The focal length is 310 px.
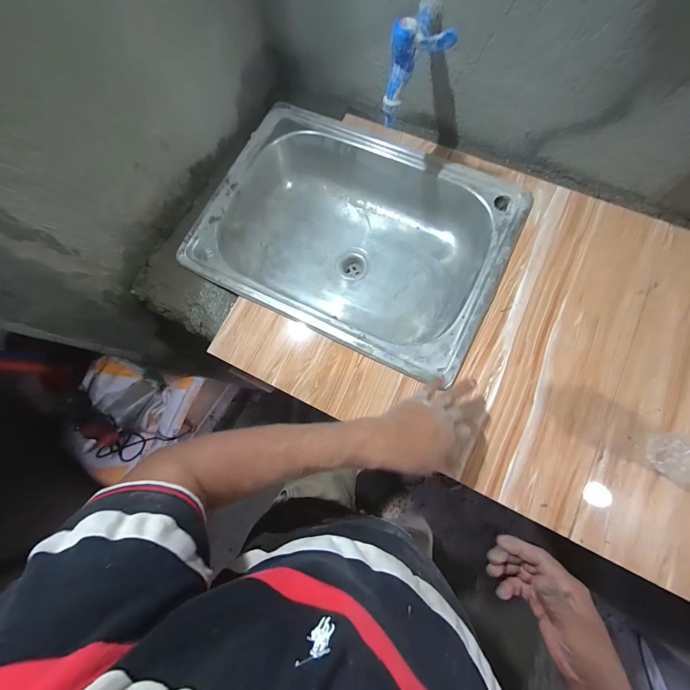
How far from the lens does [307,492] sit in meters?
0.597

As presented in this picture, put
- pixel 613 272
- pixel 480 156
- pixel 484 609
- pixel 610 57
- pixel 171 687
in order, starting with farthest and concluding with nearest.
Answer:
pixel 484 609
pixel 480 156
pixel 613 272
pixel 610 57
pixel 171 687

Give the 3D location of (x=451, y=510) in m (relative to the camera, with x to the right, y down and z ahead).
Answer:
(0.458, 0.714, 1.319)

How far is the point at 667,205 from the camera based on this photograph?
0.525 meters

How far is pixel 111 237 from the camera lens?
0.504 m

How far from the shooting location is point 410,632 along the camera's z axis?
9.86 inches

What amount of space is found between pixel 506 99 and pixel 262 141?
0.446 m

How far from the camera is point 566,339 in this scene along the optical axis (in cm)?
49.3

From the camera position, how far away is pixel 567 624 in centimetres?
32.2

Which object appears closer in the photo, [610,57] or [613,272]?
[610,57]

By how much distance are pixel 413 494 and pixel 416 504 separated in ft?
0.134

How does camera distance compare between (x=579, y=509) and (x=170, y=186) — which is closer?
(x=579, y=509)

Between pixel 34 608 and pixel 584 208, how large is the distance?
2.613 ft

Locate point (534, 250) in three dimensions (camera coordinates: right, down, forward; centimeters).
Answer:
(33.1, -16.4, 53.5)

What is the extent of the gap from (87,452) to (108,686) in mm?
1400

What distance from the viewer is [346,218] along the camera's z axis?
0.714m

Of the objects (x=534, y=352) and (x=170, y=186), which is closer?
(x=534, y=352)

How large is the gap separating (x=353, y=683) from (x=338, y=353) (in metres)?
0.380

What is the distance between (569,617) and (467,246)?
22.82 inches

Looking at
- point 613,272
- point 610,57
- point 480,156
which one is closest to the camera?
point 610,57

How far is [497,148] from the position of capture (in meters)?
0.566

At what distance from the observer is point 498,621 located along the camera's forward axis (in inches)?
44.81

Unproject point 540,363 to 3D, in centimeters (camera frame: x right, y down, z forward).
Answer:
(31.1, 2.9, 48.8)
